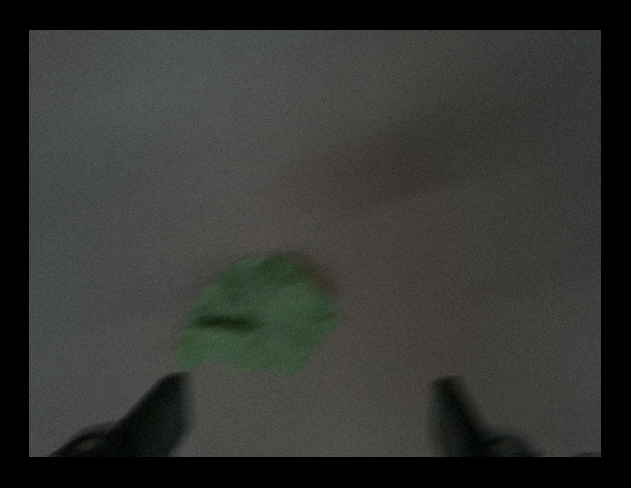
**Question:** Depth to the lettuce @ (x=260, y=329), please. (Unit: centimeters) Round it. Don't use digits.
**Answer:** thirty-three centimetres

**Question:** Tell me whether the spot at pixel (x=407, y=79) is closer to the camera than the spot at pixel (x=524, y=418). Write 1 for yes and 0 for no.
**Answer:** 1

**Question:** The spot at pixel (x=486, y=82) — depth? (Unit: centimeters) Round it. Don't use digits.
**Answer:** twenty-four centimetres

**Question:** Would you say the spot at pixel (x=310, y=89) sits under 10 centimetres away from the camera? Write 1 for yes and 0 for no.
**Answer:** 0

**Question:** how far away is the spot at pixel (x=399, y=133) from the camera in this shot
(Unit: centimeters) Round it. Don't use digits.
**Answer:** twenty-six centimetres

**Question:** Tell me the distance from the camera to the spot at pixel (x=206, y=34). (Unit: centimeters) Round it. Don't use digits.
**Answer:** twenty-four centimetres

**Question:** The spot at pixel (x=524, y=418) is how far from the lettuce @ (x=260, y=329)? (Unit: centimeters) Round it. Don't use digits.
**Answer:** twenty-five centimetres

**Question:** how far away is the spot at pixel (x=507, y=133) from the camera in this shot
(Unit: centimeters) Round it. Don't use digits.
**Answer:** twenty-five centimetres

